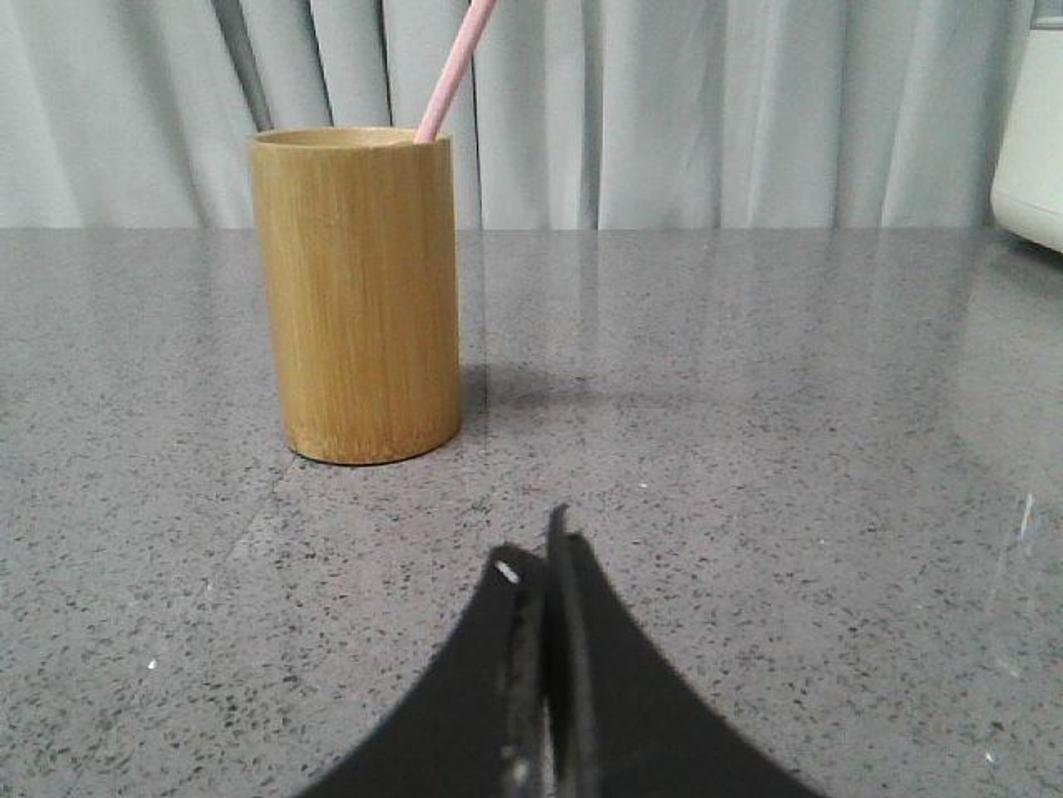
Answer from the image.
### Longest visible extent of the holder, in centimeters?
15.0

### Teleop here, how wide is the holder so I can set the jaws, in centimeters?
7.7

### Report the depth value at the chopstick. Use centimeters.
30.6

